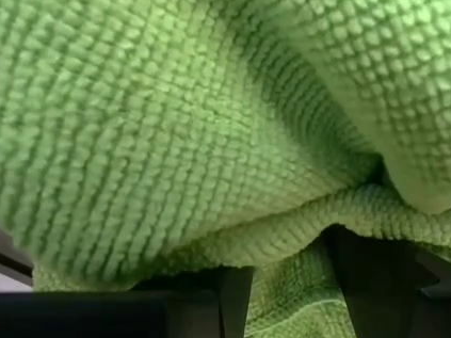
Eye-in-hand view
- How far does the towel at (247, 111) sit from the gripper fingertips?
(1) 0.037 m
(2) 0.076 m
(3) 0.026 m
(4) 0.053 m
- 4
